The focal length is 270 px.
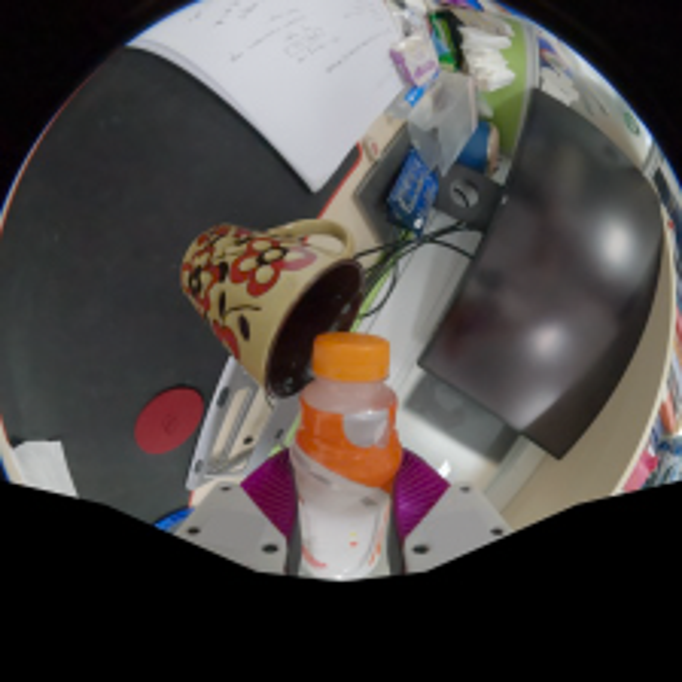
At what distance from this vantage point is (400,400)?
17.62 inches

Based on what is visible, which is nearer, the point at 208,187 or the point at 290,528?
the point at 290,528

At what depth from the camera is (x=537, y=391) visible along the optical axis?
1.004 feet

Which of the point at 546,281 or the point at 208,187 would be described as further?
the point at 546,281

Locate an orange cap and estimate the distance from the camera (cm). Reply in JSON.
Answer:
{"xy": [351, 360], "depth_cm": 9.8}

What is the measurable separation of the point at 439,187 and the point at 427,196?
0.207 ft

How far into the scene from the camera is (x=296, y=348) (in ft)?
0.591

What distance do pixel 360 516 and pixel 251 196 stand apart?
0.698 ft

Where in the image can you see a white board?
(290,68)

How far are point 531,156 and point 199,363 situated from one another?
491mm

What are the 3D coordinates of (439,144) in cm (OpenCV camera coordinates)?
(12.8, -25.6, 26.0)

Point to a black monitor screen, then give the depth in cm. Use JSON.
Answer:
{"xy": [549, 305], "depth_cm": 28.0}

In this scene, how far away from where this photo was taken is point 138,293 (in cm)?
13.1

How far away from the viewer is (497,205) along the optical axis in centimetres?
28.7

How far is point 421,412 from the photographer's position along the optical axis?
0.436 m

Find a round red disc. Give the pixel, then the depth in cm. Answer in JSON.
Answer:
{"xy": [172, 421], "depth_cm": 21.2}

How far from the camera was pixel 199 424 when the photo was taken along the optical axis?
0.256 m

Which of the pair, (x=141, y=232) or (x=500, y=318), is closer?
(x=141, y=232)

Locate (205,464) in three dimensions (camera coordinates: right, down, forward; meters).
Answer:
(-0.185, 0.169, 0.295)

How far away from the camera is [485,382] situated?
0.345 meters

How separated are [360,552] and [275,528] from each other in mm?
76
